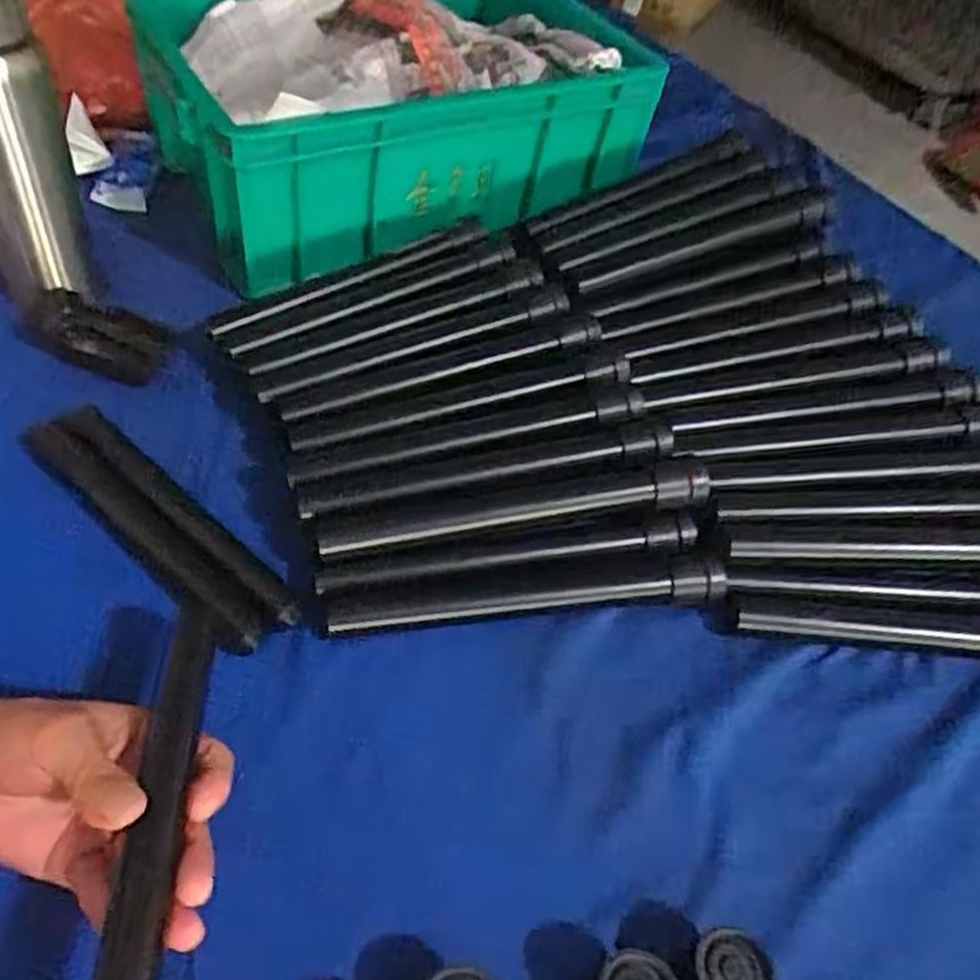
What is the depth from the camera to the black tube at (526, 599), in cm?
46.9
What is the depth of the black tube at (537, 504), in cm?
48.1
